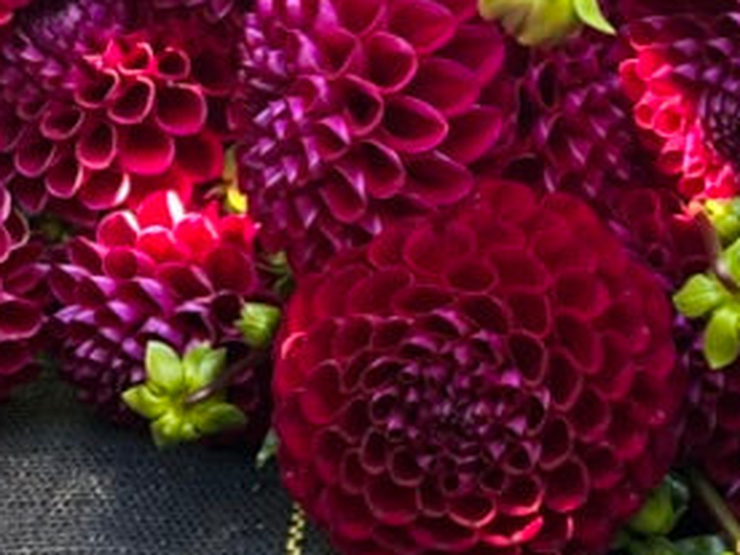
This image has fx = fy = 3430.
What is the depth value of the clump of flowers? -> 64.4 centimeters, roughly.
dist the magenta dahlia bloom seen at [475, 392] to the clump of flowers seen at [532, 6]? -> They're about 7.4 centimeters apart.
In this picture, how far from the camera is the magenta dahlia bloom seen at [475, 392]? -> About 62.5 centimeters.
What distance is there between the spot at [435, 301] and the spot at [467, 57]? -> Looks like 5.3 centimeters.
